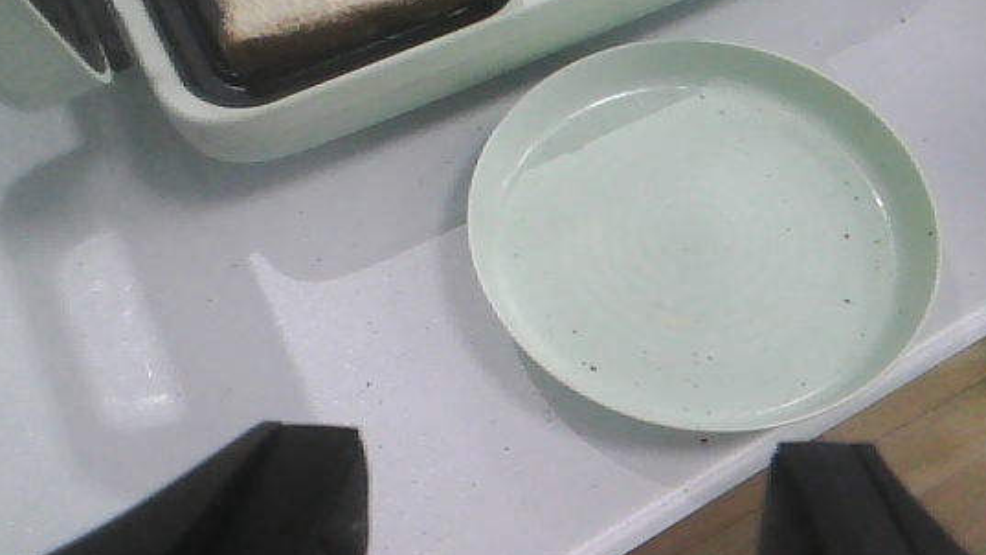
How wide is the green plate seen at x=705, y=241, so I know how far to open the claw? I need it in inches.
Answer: My estimate is 7.2 in.
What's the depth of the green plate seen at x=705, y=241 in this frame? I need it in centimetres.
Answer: 37.0 cm.
